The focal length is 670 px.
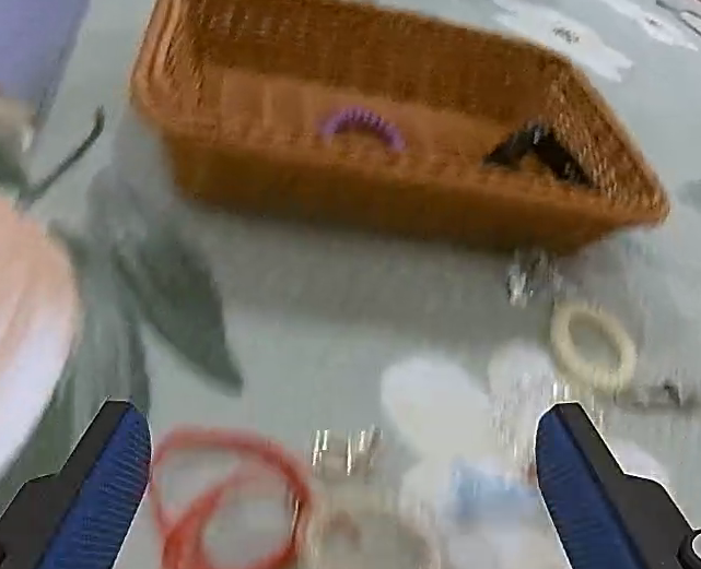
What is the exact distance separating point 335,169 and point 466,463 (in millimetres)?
136

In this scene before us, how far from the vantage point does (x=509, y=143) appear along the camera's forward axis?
1.190 feet

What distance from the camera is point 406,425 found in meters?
0.27

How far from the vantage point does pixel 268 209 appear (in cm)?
33.8

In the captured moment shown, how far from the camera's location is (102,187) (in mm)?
316

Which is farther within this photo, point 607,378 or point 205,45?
point 205,45

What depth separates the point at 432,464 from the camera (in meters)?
0.26

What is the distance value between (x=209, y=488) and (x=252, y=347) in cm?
6.9

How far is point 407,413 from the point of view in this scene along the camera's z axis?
27.7 centimetres

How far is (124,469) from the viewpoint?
101mm

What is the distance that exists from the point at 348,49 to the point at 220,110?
0.11 meters

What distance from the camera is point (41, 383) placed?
23.2cm

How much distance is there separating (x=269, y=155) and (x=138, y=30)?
0.23m

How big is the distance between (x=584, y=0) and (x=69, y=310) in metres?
0.93

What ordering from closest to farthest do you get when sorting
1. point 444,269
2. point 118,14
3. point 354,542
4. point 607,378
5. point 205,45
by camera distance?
point 354,542 → point 607,378 → point 444,269 → point 205,45 → point 118,14

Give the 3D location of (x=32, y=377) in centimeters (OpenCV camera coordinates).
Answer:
(-11.9, 3.7, 23.3)

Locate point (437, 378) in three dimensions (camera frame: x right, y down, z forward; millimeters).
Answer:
(39, 42, 296)

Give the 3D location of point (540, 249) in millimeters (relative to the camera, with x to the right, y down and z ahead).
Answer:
(107, -19, 369)

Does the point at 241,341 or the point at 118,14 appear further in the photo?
the point at 118,14

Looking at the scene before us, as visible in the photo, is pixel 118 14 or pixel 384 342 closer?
pixel 384 342

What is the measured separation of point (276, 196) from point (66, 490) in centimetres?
25.1

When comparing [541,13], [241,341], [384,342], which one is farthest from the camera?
[541,13]

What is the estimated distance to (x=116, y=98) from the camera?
1.217 ft
